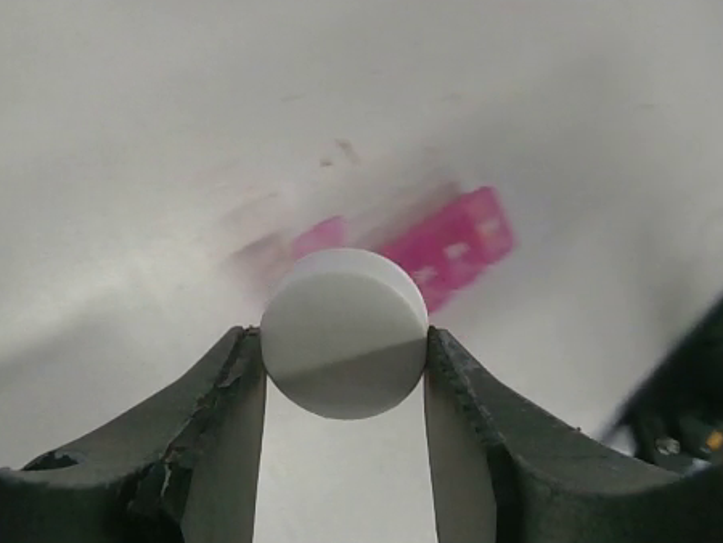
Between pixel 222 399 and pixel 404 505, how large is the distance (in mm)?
254

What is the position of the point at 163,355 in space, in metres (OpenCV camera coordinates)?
(-0.084, 0.036, 0.264)

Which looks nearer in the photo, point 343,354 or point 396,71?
point 343,354

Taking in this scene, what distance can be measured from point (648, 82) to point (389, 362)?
446 mm

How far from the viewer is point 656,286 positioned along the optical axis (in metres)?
0.470

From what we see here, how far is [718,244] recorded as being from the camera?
1.732 feet

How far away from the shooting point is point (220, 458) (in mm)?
87

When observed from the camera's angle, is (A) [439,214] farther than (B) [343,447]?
Yes

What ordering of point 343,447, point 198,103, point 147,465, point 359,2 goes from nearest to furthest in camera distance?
point 147,465 → point 198,103 → point 343,447 → point 359,2

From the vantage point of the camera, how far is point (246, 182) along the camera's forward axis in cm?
29.3

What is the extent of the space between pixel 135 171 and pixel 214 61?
66 mm

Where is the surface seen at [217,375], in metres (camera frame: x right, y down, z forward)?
(-0.025, 0.018, 0.108)

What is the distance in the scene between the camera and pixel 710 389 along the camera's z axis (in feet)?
1.531

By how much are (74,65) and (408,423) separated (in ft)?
0.760

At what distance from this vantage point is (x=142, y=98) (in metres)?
0.269

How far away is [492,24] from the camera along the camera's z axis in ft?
1.308

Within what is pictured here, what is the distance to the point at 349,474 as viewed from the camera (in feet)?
1.015

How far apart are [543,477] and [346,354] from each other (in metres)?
0.081

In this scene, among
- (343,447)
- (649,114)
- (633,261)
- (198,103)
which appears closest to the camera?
(198,103)

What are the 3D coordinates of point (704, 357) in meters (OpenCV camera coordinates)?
(0.258, 0.065, 0.478)

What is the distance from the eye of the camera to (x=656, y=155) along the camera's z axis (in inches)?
19.26

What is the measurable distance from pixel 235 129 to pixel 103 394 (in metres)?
0.131

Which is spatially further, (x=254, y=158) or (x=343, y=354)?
(x=254, y=158)
